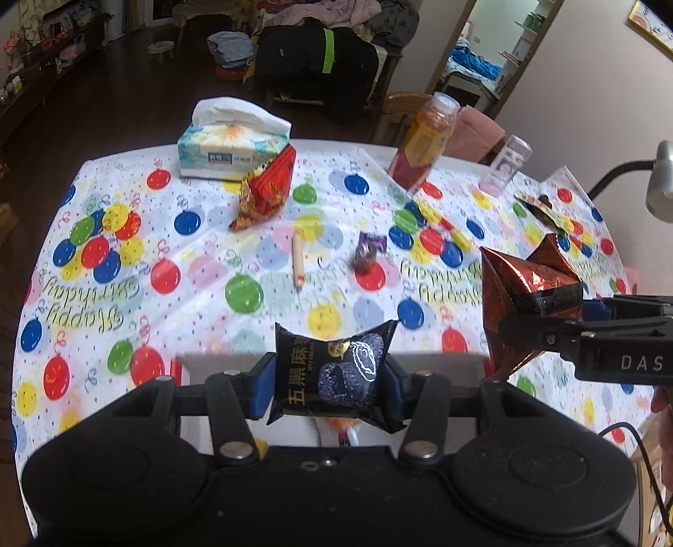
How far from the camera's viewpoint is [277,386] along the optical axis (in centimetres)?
13.4

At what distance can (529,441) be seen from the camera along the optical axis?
0.053 m

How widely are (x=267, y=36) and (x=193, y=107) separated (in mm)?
695

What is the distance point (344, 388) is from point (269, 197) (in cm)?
28.9

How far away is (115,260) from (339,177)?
1.210 ft

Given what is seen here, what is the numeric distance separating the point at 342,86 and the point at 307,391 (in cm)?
190.6

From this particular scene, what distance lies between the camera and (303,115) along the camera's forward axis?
1.797 m

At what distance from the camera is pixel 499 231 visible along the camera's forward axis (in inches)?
21.58

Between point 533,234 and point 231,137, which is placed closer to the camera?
point 231,137

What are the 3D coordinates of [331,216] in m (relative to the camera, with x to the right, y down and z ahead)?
(0.002, -0.102, 0.454)

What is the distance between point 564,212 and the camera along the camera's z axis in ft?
2.104

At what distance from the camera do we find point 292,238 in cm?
41.4

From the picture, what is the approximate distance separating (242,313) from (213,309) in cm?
3.5

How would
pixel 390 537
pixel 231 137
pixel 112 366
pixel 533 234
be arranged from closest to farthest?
pixel 390 537 → pixel 112 366 → pixel 231 137 → pixel 533 234

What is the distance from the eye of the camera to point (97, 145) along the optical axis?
4.427 ft

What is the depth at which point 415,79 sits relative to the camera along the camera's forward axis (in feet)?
5.944

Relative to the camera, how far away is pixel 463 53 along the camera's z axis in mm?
2709

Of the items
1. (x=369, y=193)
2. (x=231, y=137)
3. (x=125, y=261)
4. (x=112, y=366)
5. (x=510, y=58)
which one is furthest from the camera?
(x=510, y=58)

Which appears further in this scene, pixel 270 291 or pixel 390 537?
pixel 270 291

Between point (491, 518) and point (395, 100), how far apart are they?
909 millimetres

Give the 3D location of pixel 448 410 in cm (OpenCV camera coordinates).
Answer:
(3.1, 3.3, 7.5)

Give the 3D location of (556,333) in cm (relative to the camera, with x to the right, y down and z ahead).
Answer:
(11.2, 2.3, 12.5)

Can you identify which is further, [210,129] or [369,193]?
[369,193]
